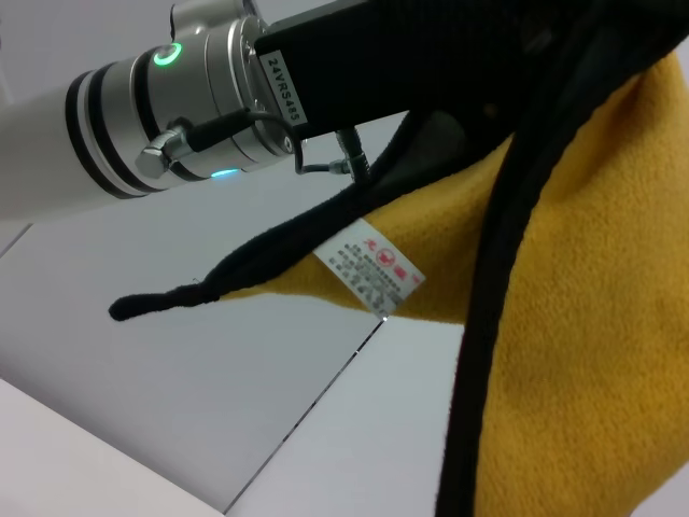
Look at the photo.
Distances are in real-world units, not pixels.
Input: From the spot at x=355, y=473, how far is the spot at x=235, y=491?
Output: Best guess: 16.8 cm.
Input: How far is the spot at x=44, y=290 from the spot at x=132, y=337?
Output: 10.0 cm or so.
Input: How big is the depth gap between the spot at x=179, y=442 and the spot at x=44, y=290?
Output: Approximately 11.2 cm.
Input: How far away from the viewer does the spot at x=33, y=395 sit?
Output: Around 64.6 cm.
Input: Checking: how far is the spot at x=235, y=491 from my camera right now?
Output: Looks like 79.2 cm.
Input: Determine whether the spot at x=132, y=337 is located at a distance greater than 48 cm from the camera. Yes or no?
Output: yes
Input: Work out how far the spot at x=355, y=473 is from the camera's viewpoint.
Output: 72.0 cm.
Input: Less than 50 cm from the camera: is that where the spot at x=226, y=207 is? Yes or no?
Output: no
